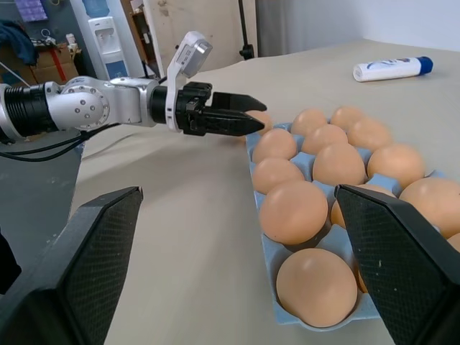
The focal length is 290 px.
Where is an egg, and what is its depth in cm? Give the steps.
Location: (317, 287)
Edges: (298, 316), (337, 256)
Span in the image = √((337 − 298)² + (316 − 256)²) = 72 px
True span ≈ 3.8 cm
Distance = focal length × true span ÷ span in the image = 290 × 3.8 ÷ 72 = 15.3 cm
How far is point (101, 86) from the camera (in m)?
0.334
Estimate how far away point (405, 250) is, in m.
0.066
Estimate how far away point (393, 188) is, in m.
0.210
